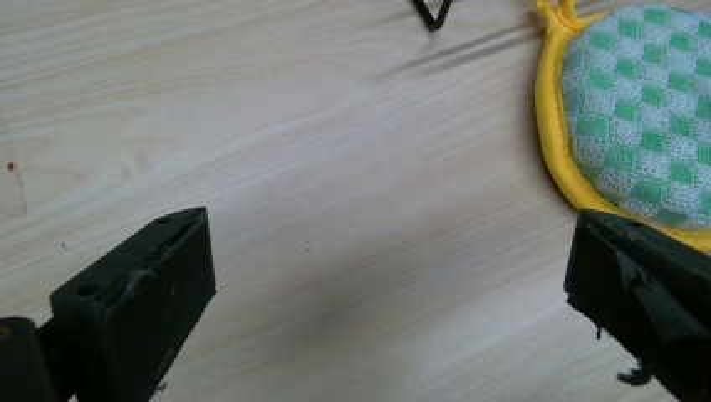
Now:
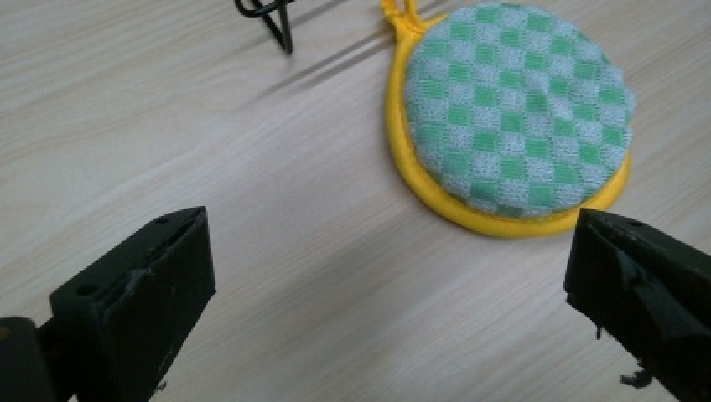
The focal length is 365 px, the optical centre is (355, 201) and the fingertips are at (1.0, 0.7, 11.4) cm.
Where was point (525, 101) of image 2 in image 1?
[695, 106]
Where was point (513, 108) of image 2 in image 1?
[683, 111]
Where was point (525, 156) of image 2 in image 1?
[696, 162]
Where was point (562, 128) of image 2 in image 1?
out of view
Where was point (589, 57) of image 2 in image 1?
out of view
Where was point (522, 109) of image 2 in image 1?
[691, 114]
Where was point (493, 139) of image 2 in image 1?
[661, 140]
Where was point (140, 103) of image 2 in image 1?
[280, 56]
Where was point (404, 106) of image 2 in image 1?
[562, 95]
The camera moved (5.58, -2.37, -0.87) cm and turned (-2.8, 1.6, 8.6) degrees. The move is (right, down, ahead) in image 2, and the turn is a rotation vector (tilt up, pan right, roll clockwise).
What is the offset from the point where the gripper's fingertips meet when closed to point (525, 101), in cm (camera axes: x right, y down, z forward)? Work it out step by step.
Match in image 1: (695, 106)
Lens distortion: small
Without the rotation = (695, 106) rotated by (2.8, -1.6, -8.6) degrees = (663, 40)
Shift in x = 663 - 525 = 138 px
Pixels from centre = 663 - 355 = 308 px
Depth = (focal length * move right - pixels from centre * move ahead) / shift = (365 * 5.58 - 308 * (-0.87)) / 138 = (2036.7 - (-267.96)) / 138 = 2304.66 / 138 = 16.7 cm
Right of the camera = (x - centre x) * depth / focal length = (525 - 355) * 16.7 / 365 = 7.8 cm
Down from the camera = (y - centre y) * depth / focal length = (101 - 201) * 16.7 / 365 = -4.6 cm
Offset = (right, down, depth) - fingertips = (7.8, -4.6, 16.7) - (1.0, 0.7, 11.4) = (6.8, -5.3, 5.3) cm
Would the fingertips close on that exact spot? no
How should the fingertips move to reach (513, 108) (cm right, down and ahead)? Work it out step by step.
Match in image 1: (683, 111)
Lens distortion: small
Without the rotation = (683, 111) rotated by (2.8, -1.6, -8.6) degrees = (652, 47)
Shift in x = 652 - 513 = 139 px
Pixels from centre = 652 - 355 = 297 px
Depth = (focal length * move right - pixels from centre * move ahead) / shift = (365 * 5.58 - 297 * (-0.87)) / 139 = (2036.7 - (-258.39)) / 139 = 2295.09 / 139 = 16.5 cm
Right of the camera = (x - centre x) * depth / focal length = (513 - 355) * 16.5 / 365 = 7.1 cm
Down from the camera = (y - centre y) * depth / focal length = (108 - 201) * 16.5 / 365 = -4.2 cm
Offset = (right, down, depth) - fingertips = (7.1, -4.2, 16.5) - (1.0, 0.7, 11.4) = (6.1, -4.9, 5.1) cm
Would the fingertips close on that exact spot? no
